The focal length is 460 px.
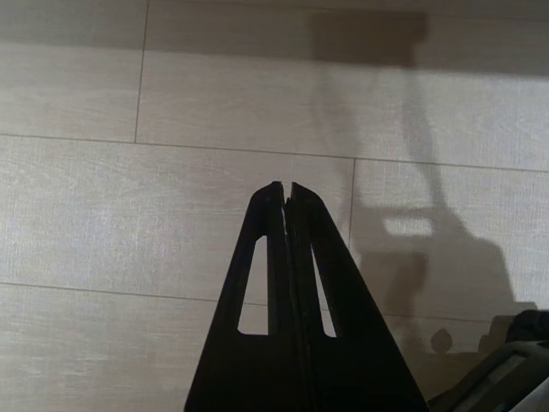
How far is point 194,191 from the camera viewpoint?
597 mm

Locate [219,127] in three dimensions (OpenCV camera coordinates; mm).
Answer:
(-73, -103, 603)

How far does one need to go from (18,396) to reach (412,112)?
0.638m

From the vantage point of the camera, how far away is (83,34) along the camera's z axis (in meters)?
0.606

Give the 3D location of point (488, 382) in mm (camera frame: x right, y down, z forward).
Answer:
(180, 150, 393)

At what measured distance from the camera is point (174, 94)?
1.984 ft

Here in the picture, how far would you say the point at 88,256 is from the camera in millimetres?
588

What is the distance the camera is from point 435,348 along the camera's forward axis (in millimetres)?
592

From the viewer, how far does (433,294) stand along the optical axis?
597mm

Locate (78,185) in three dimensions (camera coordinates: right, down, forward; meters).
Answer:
(-0.260, -0.027, 0.594)

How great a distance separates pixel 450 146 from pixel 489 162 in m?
0.054

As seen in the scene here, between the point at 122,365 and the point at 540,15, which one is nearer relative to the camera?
the point at 122,365

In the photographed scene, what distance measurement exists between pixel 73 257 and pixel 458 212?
0.505m

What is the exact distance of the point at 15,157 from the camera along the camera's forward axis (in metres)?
0.594

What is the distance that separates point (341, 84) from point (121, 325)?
0.426 metres

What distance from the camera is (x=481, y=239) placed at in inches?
23.72

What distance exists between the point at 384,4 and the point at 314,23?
3.72 inches

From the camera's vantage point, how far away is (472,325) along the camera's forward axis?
596 millimetres

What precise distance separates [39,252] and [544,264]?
0.656m
